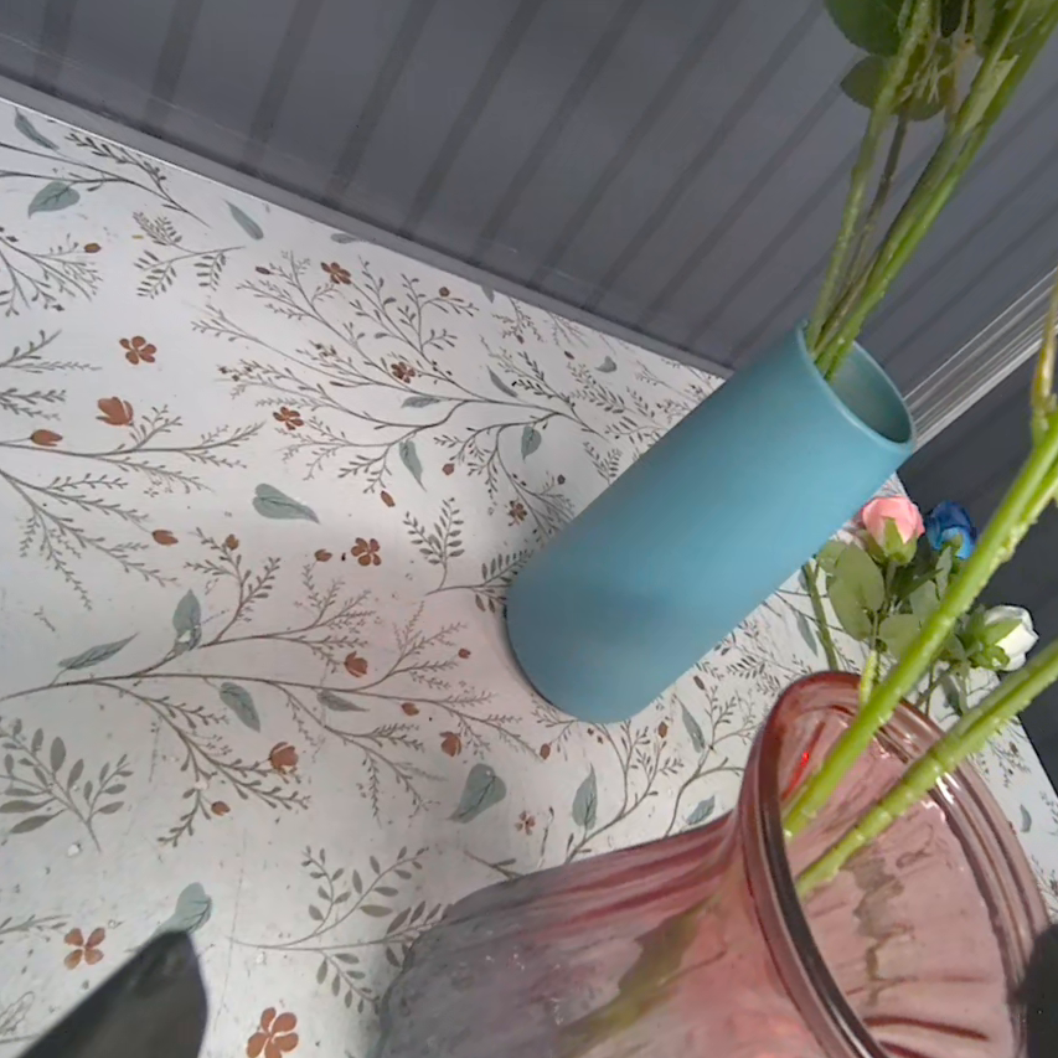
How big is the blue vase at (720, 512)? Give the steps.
Actual size ≈ 22.3 cm
Opposite edges: (531, 683), (882, 368)
Size in the image = √((882 − 531)² + (683 − 368)²) = 472 px
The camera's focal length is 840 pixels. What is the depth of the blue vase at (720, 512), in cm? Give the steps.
Depth = focal length × actual size / size in the image = 840 × 22.3 / 472 = 39.7 cm
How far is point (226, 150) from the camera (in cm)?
53.8
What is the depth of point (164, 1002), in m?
0.086
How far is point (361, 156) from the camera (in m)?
0.563
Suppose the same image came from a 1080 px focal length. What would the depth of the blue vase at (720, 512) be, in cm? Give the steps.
Depth = focal length × actual size / size in the image = 1080 × 22.3 / 472 = 51.0 cm
